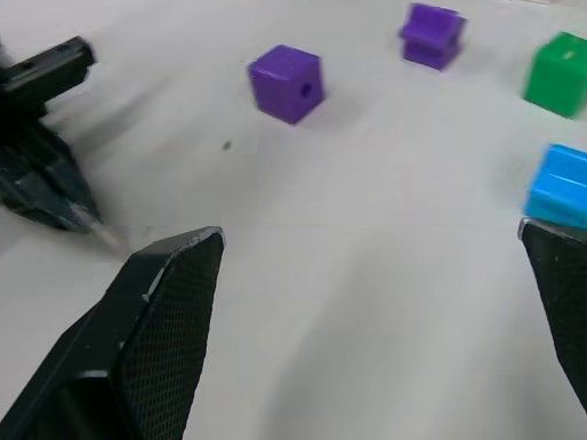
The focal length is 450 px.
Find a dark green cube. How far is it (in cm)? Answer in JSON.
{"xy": [567, 72], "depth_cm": 21.3}
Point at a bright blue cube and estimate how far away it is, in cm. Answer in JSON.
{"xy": [576, 185], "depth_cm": 16.7}
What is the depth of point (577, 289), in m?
0.080
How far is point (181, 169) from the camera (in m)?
0.227
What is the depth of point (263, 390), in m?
0.150
